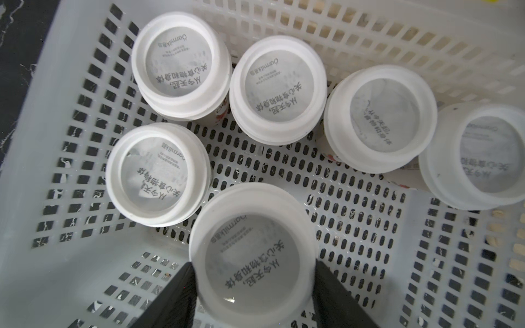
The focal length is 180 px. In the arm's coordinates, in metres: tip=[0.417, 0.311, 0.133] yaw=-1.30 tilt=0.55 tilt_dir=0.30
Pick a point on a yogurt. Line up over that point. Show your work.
Yogurt: pixel (252, 249)
Where the gripper would land: (255, 270)
Offset right in the image ≈ -0.001 m
Offset up in the image ≈ 0.014 m
Image right, in the arm's axes = (cos(yaw), sin(yaw)) = (cos(-1.30), sin(-1.30)) = (0.267, -0.964)
Image up, in the arm's axes = (-sin(yaw), cos(yaw)) = (0.964, 0.267)
Move = offset right * image right + offset up * image up = -0.001 * (0.267, -0.964) + 0.014 * (0.964, 0.267) = (0.013, 0.005) m
Goal = tip + move = (0.417, 0.311) + (0.013, 0.005) = (0.430, 0.316) m
Distance to move = sqrt(0.013^2 + 0.005^2) = 0.014 m
Lined up to begin with (within 0.02 m)? 0.014 < 0.02, so yes
